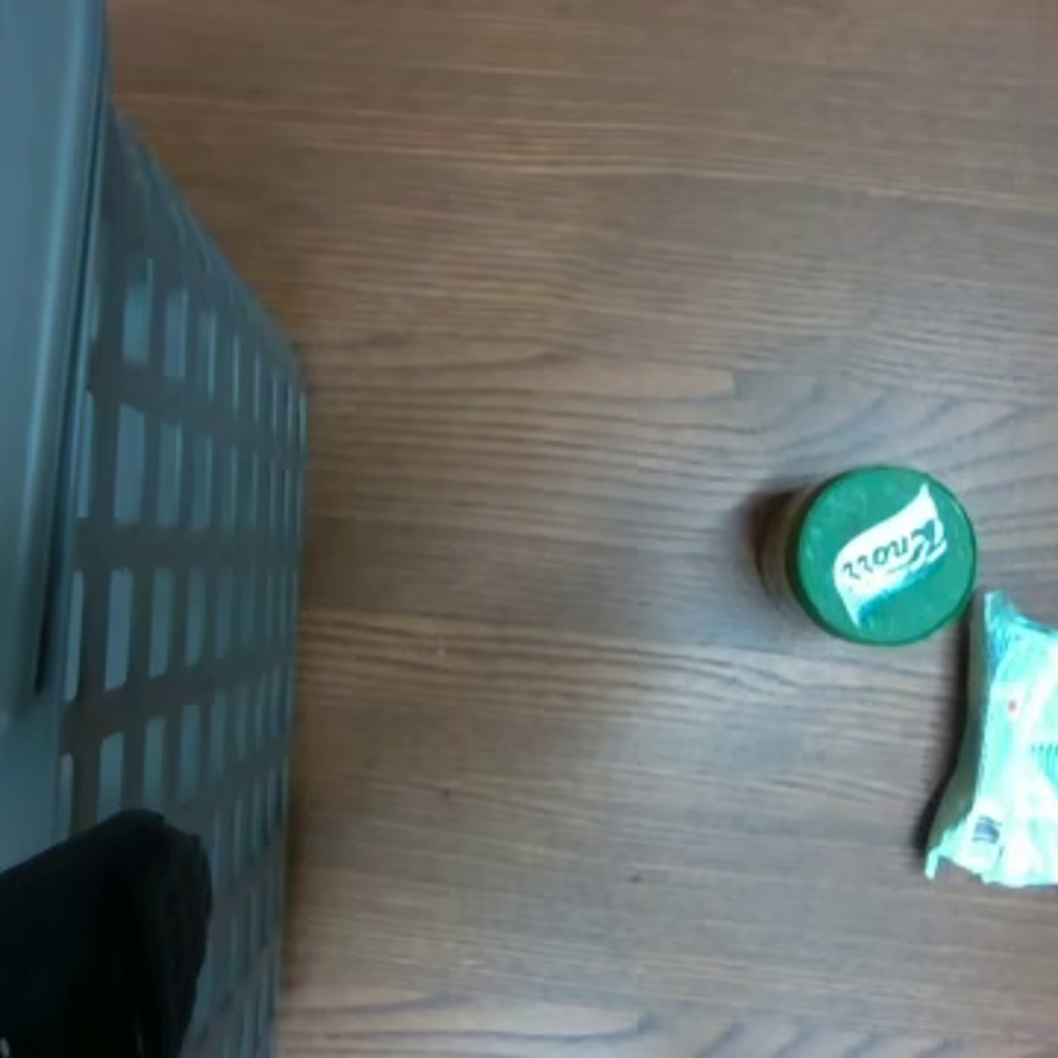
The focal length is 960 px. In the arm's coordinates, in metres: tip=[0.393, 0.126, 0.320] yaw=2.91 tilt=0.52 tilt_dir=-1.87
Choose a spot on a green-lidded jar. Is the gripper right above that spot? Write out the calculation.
Green-lidded jar: at (868, 556)
Going straight down, the gripper lands at: (604, 654)
Error right in the image: about 0.091 m
Error up in the image: about 0.041 m
Image right, in the arm's axes = (cos(yaw), sin(yaw)) = (cos(2.91), sin(2.91)) = (-0.973, 0.230)
Image up, in the arm's axes = (-sin(yaw), cos(yaw)) = (-0.230, -0.973)
Move = error right * image right + error up * image up = 0.091 * (-0.973, 0.230) + 0.041 * (-0.230, -0.973) = (-0.098, -0.019) m
Goal = tip + move = (0.393, 0.126) + (-0.098, -0.019) = (0.295, 0.107) m
Distance to move = sqrt((-0.098)^2 + (-0.019)^2) = 0.100 m
Lined up (within 0.02 m)? 0.100 >= 0.02, so no
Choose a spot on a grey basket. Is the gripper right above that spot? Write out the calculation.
Grey basket: at (1, 395)
Going straight down, the gripper lands at: (604, 654)
Error right in the image: about -0.097 m
Error up in the image: about 0.056 m
Image right, in the arm's axes = (cos(yaw), sin(yaw)) = (cos(2.91), sin(2.91)) = (-0.973, 0.230)
Image up, in the arm's axes = (-sin(yaw), cos(yaw)) = (-0.230, -0.973)
Move = error right * image right + error up * image up = -0.097 * (-0.973, 0.230) + 0.056 * (-0.230, -0.973) = (0.082, -0.077) m
Goal = tip + move = (0.393, 0.126) + (0.082, -0.077) = (0.475, 0.049) m
Distance to move = sqrt(0.082^2 + (-0.077)^2) = 0.112 m
Lined up (within 0.02 m)? 0.112 >= 0.02, so no
